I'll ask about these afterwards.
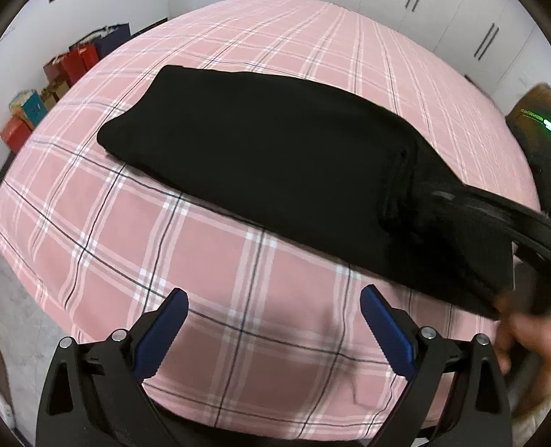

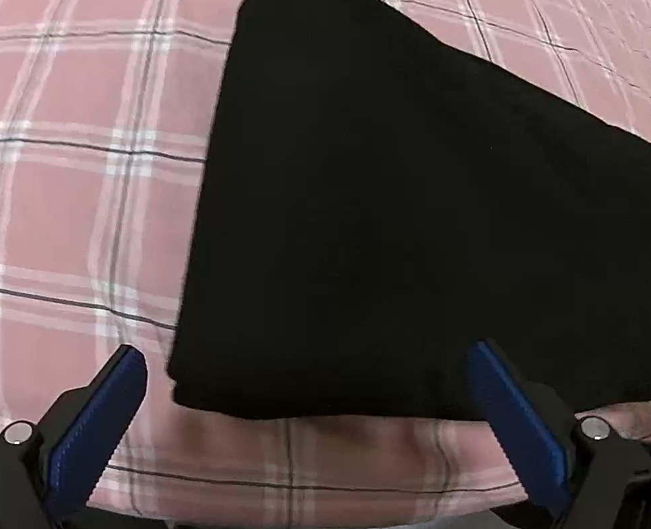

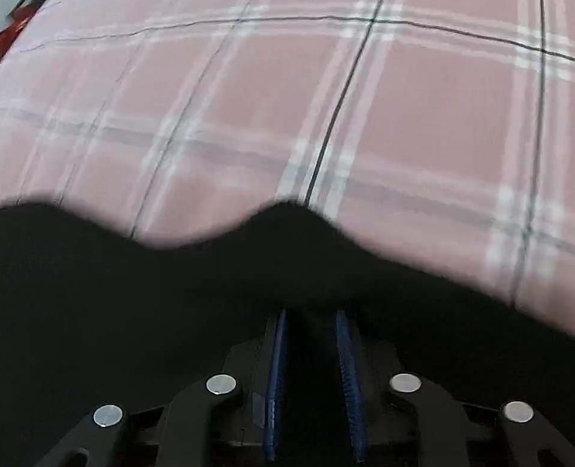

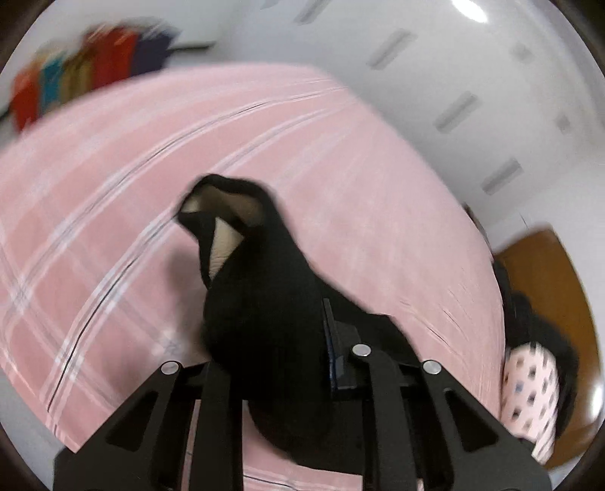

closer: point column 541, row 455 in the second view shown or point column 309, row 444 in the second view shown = point column 541, row 455 in the second view shown
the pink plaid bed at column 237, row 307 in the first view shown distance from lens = 0.164 metres
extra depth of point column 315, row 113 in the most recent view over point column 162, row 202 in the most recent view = 0.377 metres
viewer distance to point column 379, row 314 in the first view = 0.091 metres
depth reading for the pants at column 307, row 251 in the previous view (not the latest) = 0.113 metres
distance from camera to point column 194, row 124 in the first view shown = 0.212 metres
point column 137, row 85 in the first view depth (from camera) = 0.244 metres
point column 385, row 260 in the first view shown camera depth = 0.193 metres
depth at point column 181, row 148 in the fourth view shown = 0.281 metres
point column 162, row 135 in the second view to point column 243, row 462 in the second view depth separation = 0.028 metres
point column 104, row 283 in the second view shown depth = 0.175 metres
